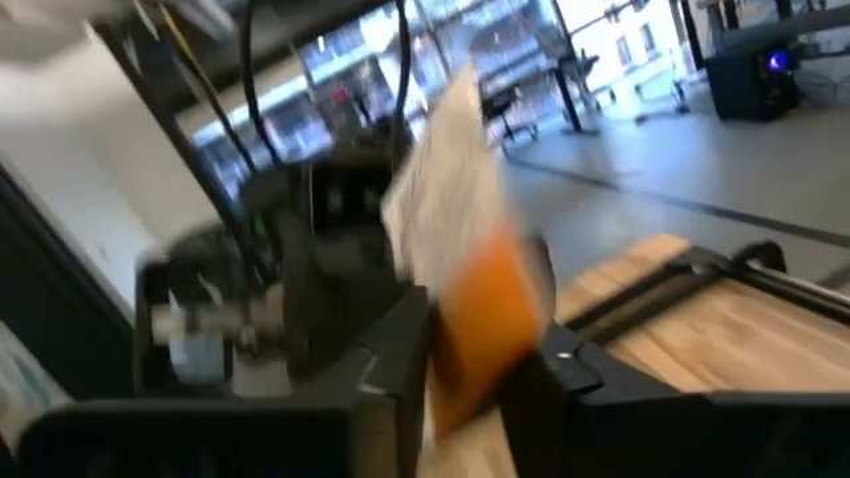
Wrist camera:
### Relative move from jaws to the thin orange paper sachet at pixel column 458, row 251? Answer in a sentence.
Move the gripper 0.003 m left, 0.023 m up and 0.018 m back.

